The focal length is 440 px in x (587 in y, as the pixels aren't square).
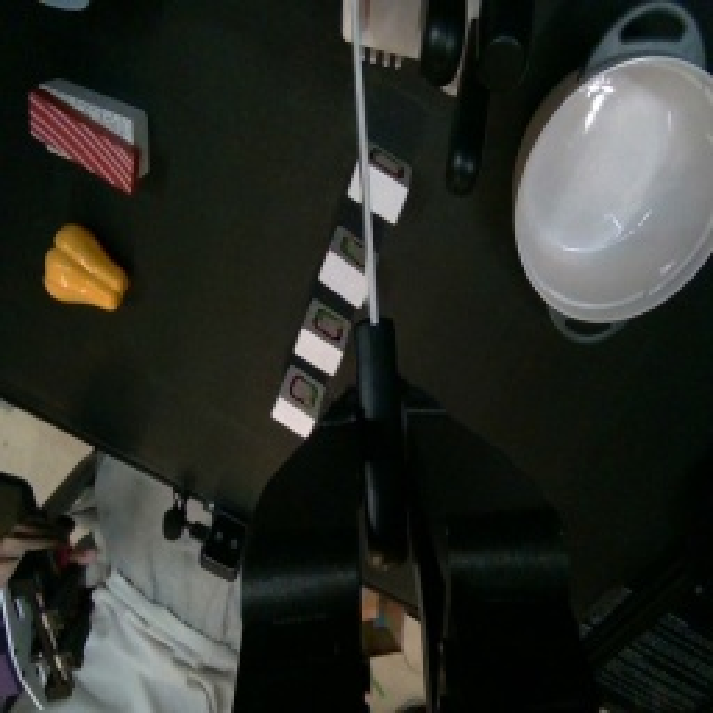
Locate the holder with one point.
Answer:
(421, 23)

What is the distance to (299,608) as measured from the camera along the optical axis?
72 mm

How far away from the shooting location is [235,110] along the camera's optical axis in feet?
1.026

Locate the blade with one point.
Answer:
(366, 196)

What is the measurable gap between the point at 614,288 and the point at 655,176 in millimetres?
59

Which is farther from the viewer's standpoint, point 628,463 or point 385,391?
point 628,463

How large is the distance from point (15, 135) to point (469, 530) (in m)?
0.436

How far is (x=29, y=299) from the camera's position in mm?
424

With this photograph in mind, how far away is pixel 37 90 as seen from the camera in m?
0.306

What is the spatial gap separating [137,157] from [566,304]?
309 mm

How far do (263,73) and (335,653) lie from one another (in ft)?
0.982

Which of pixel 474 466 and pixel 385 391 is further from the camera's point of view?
pixel 385 391

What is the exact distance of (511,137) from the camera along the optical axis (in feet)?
0.955

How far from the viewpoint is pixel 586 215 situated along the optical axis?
0.983ft

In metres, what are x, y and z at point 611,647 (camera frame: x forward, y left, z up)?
(0.477, -0.278, -0.242)

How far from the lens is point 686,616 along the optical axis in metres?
0.446

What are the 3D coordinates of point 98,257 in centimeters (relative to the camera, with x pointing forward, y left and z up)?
(35.7, 21.4, 6.0)

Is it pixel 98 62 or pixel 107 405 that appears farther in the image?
pixel 107 405

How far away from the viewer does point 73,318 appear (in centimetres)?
42.4
